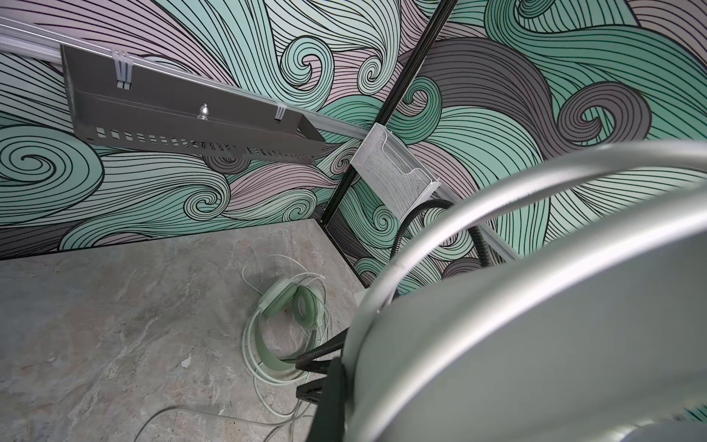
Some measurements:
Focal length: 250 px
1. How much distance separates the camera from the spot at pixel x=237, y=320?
roughly 59.6 cm
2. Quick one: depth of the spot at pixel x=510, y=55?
roughly 61.8 cm
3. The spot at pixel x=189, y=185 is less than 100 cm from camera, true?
yes
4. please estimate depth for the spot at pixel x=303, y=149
roughly 54.6 cm
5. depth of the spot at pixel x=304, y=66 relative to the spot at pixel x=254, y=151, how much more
roughly 11.7 cm
